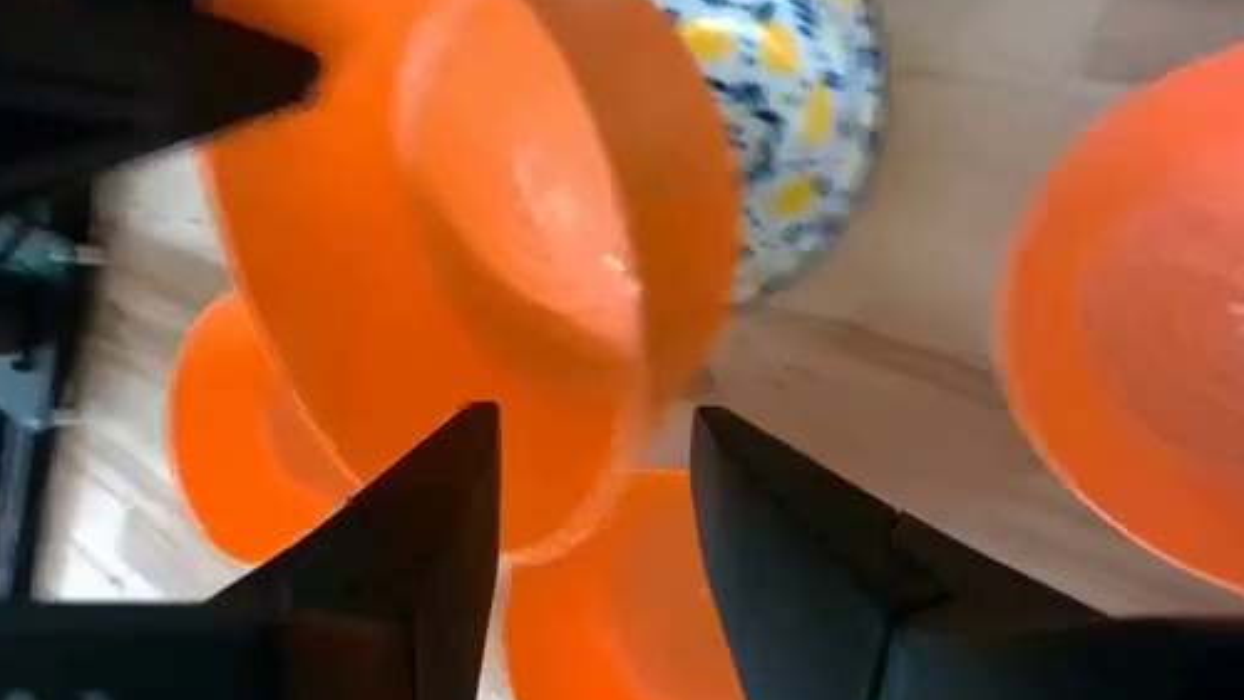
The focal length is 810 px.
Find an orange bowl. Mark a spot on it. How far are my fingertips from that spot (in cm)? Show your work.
Where the fingertips would meet: pixel (611, 448), depth ~ 11.0 cm
Orange bowl: pixel (1163, 301), depth ~ 21.3 cm
Ahead = object depth - fingertip depth = 21.3 - 11.0 = 10.3 cm
Right of the fingertips ~ 15.7 cm
Down from the fingertips ~ -2.1 cm
Total distance = sqrt(ahead**2 + right**2 + down**2) = sqrt(10.3**2 + 15.7**2 + (-2.1)**2) = 18.9 cm
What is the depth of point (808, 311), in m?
0.270
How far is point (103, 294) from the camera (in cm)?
52.0
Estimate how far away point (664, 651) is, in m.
0.290
